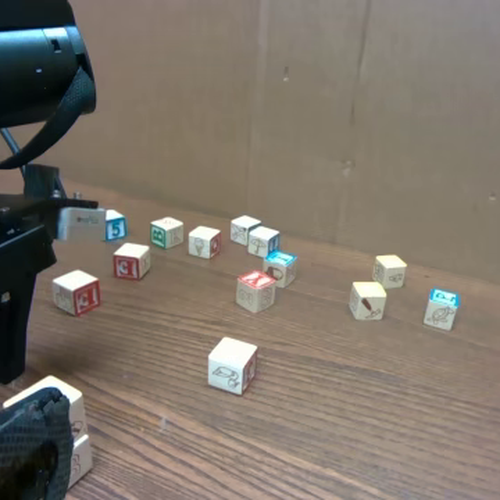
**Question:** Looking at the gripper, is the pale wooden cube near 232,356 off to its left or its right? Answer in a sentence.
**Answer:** It's left for the pale wooden cube near 232,356.

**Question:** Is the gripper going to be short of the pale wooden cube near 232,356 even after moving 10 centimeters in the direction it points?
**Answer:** yes

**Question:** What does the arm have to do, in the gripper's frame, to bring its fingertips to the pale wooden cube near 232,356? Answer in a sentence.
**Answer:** Shift 6.1 centimeters left, 15.5 centimeters down and 21.8 centimeters forward.

